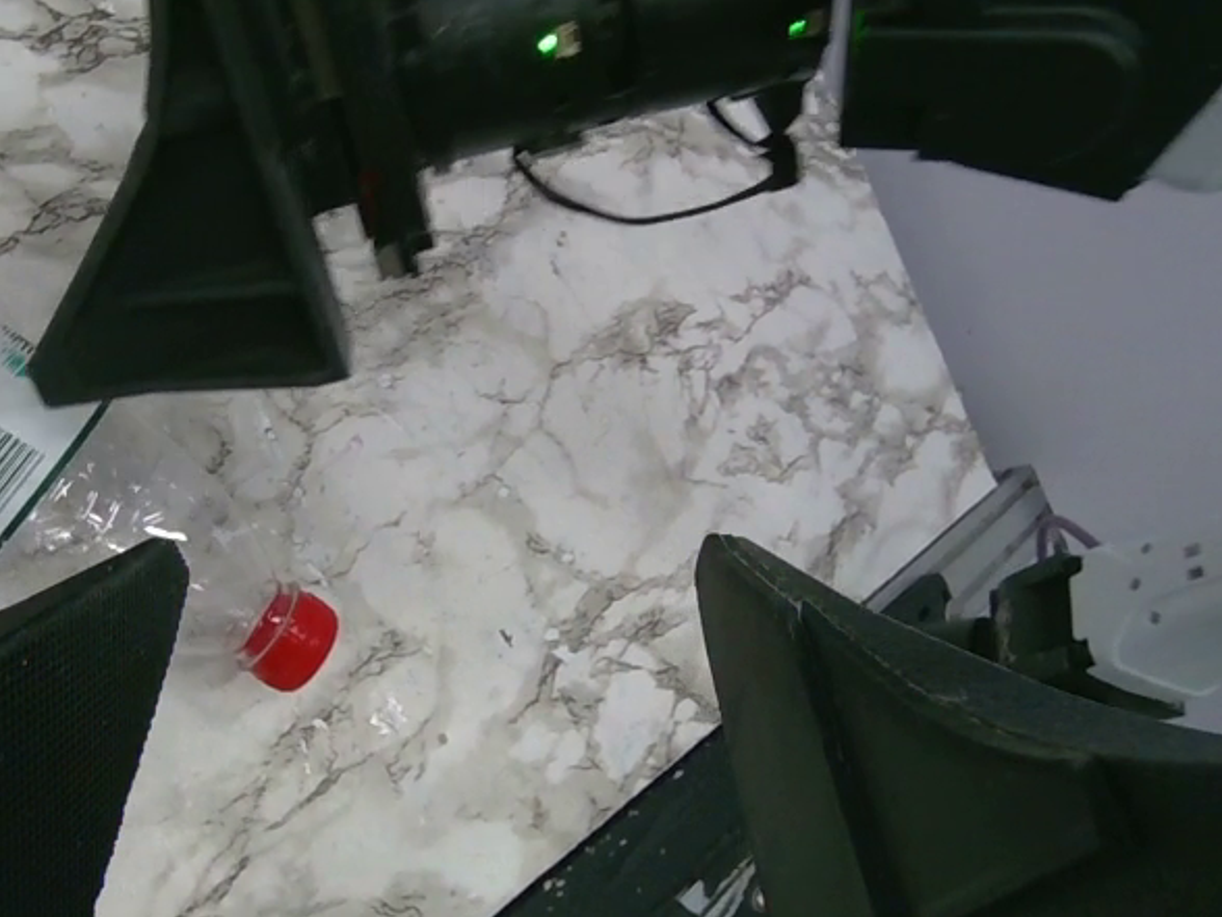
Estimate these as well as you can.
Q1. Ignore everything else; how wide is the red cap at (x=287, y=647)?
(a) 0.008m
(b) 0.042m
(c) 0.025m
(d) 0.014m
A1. (c) 0.025m

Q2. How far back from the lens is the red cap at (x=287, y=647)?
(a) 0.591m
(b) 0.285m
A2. (b) 0.285m

